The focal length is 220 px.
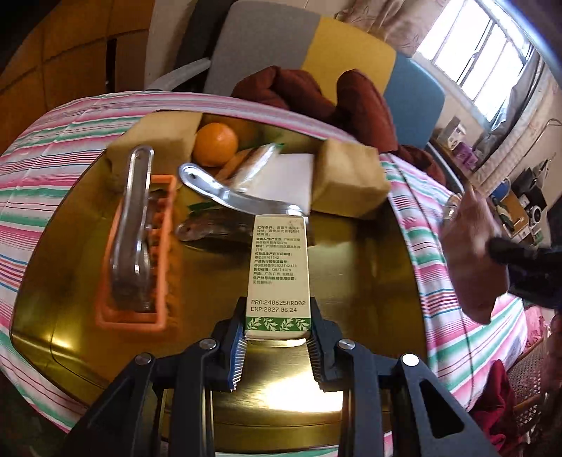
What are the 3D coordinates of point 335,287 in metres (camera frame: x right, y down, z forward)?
(0.050, 0.036, 0.175)

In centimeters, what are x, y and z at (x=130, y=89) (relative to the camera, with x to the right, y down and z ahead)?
(-77.0, -81.6, 70.9)

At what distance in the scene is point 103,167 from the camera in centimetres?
13.4

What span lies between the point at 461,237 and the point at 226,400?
0.39m

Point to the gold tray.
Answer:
(70, 337)

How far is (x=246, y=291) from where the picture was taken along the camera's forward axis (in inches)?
6.17

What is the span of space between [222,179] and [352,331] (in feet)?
0.54

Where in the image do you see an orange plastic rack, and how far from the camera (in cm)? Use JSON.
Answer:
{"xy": [164, 253], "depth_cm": 12.2}

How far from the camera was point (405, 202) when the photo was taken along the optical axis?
31.3 centimetres

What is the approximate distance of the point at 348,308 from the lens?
167 millimetres

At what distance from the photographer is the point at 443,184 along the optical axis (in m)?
0.54

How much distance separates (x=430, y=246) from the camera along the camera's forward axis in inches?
10.32

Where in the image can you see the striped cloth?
[52,196]

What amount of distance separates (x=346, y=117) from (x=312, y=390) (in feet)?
1.59

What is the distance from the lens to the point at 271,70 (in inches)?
12.53

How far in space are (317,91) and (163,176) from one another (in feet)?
1.28

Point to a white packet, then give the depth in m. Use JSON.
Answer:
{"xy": [284, 175], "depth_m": 0.186}

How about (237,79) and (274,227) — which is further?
(237,79)

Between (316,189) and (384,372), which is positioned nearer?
(384,372)

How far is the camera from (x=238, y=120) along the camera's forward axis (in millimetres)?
207

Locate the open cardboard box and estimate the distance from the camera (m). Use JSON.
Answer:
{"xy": [347, 183], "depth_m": 0.179}

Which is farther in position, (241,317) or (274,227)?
(274,227)
